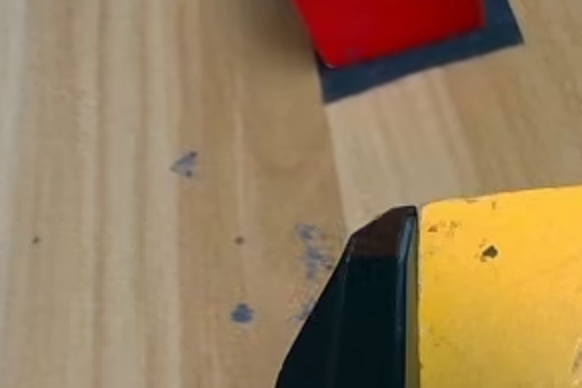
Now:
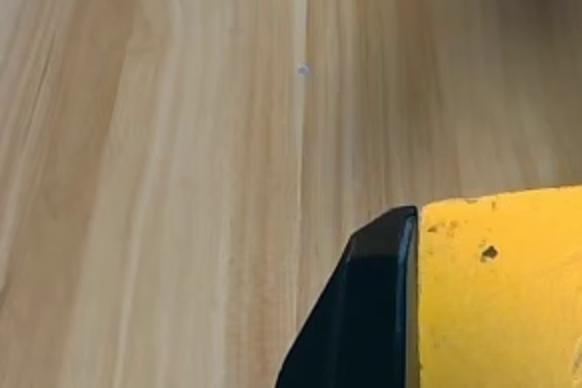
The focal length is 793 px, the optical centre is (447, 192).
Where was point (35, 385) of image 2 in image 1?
out of view
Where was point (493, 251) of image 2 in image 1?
moved
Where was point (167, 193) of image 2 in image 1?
out of view
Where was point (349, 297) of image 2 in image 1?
on the gripper
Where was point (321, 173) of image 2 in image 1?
out of view
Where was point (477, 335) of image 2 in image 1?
moved
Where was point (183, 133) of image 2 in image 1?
out of view
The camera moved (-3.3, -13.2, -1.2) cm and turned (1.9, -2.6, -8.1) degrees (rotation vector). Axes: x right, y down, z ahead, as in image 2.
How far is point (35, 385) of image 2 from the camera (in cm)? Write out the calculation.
Same point in image 1: out of view, so can't triangulate
Estimated depth: about 26.0 cm
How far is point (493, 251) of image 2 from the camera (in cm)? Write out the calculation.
Same point in image 1: it moved, so can't triangulate
Estimated depth: about 12.1 cm
